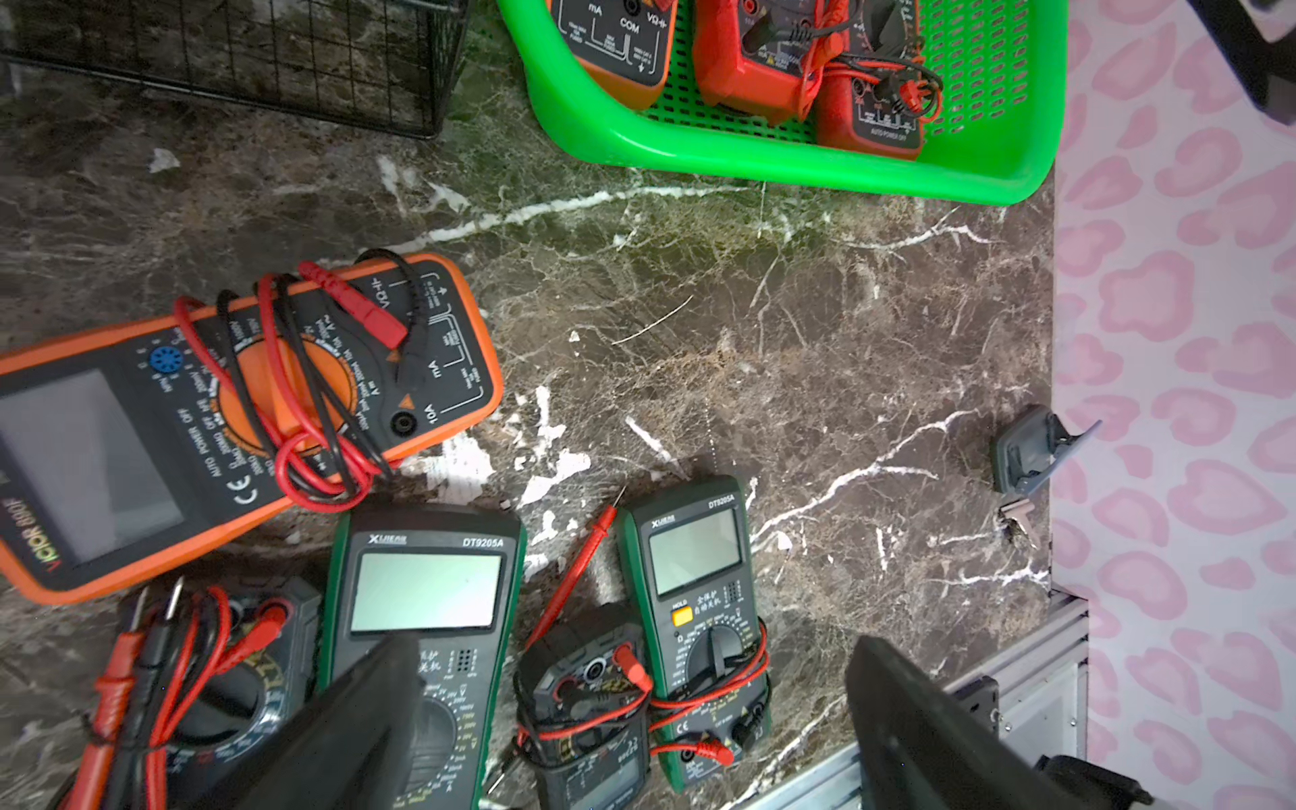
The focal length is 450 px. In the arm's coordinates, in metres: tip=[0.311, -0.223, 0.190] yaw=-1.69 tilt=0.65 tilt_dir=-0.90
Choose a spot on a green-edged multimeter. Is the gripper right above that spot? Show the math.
Green-edged multimeter: at (425, 572)
Where the gripper would land: (483, 495)
Gap right in the picture: about -0.031 m
Gap up in the picture: about -0.027 m
Picture right, in the arm's axes = (cos(yaw), sin(yaw)) = (cos(-1.69), sin(-1.69)) = (-0.119, -0.993)
Picture up, in the arm's axes = (-sin(yaw), cos(yaw)) = (0.993, -0.119)
Move = gap right * picture right + gap up * picture up = -0.031 * (-0.119, -0.993) + (-0.027) * (0.993, -0.119) = (-0.023, 0.034) m
Goal = tip + move = (0.311, -0.223) + (-0.023, 0.034) = (0.288, -0.189) m
Distance to move = sqrt((-0.023)^2 + 0.034^2) = 0.041 m
Lined up (within 0.02 m)? 0.041 >= 0.02, so no
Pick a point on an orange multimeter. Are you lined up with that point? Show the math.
Orange multimeter: at (137, 468)
Where the gripper would land: (483, 495)
Gap right in the picture: about -0.123 m
Gap up in the picture: about 0.029 m
Picture right, in the arm's axes = (cos(yaw), sin(yaw)) = (cos(-1.69), sin(-1.69)) = (-0.119, -0.993)
Picture up, in the arm's axes = (-sin(yaw), cos(yaw)) = (0.993, -0.119)
Move = gap right * picture right + gap up * picture up = -0.123 * (-0.119, -0.993) + 0.029 * (0.993, -0.119) = (0.043, 0.119) m
Goal = tip + move = (0.311, -0.223) + (0.043, 0.119) = (0.354, -0.104) m
Distance to move = sqrt(0.043^2 + 0.119^2) = 0.127 m
Lined up (within 0.02 m)? 0.127 >= 0.02, so no
